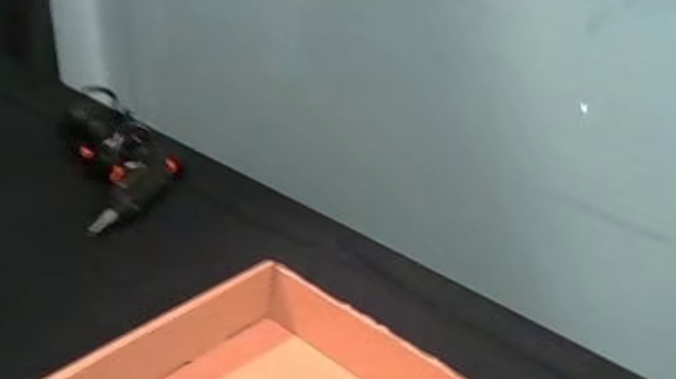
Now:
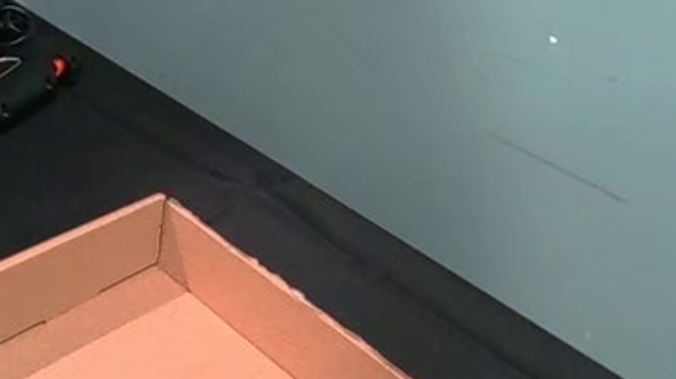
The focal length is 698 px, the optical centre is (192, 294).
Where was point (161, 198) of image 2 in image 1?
[271, 263]
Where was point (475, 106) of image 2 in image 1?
[522, 167]
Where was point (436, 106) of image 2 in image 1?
[488, 169]
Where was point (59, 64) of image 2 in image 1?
[171, 164]
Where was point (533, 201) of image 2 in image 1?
[584, 246]
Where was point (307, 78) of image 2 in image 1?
[370, 152]
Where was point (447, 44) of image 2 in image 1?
[491, 116]
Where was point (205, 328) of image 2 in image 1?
[311, 361]
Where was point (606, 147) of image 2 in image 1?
[643, 194]
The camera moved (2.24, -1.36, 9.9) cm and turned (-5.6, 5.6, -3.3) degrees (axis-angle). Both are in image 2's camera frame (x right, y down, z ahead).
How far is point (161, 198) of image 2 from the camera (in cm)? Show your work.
Match in image 1: (271, 263)
Lens distortion: small
With the camera's turn undone = (271, 263) rotated by (5.6, -5.6, 3.3) degrees = (206, 197)
Disparity in x = 206 − 161 = 45 px
Pixels from centre = 206 − 192 = 14 px
Depth = (focal length × move right − pixels from centre × move ahead) ÷ disparity = (698 × 2.24 − 14 × 9.9) ÷ 45 = (1563.52 − 138.6) ÷ 45 = 1424.92 ÷ 45 = 31.7 cm
